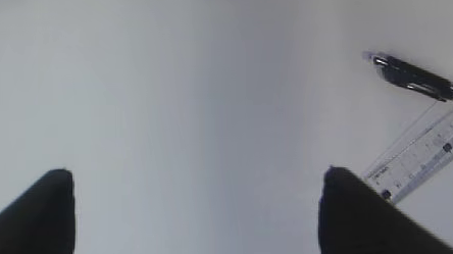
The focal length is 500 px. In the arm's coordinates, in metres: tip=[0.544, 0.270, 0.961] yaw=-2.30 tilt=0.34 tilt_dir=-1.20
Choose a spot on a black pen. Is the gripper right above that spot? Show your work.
Black pen: at (398, 72)
Where the gripper would land: (144, 104)
Offset right in the image ~ 0.163 m
Offset up in the image ~ 0.020 m
Image right, in the arm's axes = (cos(yaw), sin(yaw)) = (cos(-2.30), sin(-2.30)) = (-0.666, -0.746)
Image up, in the arm's axes = (-sin(yaw), cos(yaw)) = (0.746, -0.666)
Move = offset right * image right + offset up * image up = 0.163 * (-0.666, -0.746) + 0.020 * (0.746, -0.666) = (-0.094, -0.135) m
Target = tip + move = (0.544, 0.270) + (-0.094, -0.135) = (0.450, 0.135) m
Length of the move = sqrt((-0.094)**2 + (-0.135)**2) = 0.165 m
Lined up (within 0.02 m)? 0.165 >= 0.02, so no
